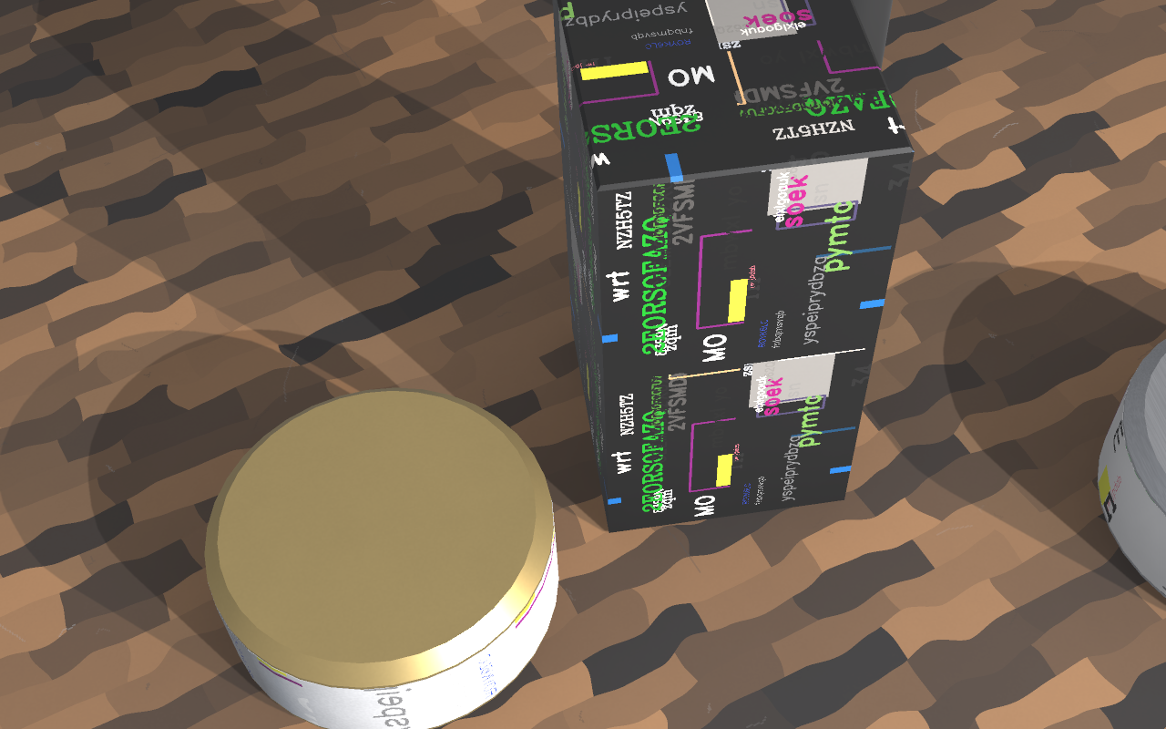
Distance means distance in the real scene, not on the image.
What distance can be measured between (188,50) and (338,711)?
27.4 centimetres

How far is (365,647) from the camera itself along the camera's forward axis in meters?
0.330

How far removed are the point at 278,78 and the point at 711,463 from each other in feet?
0.759

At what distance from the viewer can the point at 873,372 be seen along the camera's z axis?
0.418m

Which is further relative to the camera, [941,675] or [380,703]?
[941,675]

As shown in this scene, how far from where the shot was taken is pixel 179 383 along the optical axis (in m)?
0.424

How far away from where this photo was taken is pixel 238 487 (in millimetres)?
358

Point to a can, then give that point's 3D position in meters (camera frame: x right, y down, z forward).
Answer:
(384, 559), at (-0.047, 0.046, 0.344)

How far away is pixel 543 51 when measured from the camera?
0.509 m

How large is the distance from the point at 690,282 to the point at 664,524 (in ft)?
0.317

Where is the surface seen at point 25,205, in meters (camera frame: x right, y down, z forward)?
(-0.180, -0.051, 0.471)

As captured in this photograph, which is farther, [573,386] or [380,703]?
[573,386]

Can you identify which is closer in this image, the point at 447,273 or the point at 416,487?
the point at 416,487

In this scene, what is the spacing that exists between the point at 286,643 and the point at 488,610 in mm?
47

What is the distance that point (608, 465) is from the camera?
0.362 metres

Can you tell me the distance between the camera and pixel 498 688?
0.354m

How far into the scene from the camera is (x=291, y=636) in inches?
13.10

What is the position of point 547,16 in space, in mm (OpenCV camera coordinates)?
(-13, -125, 521)
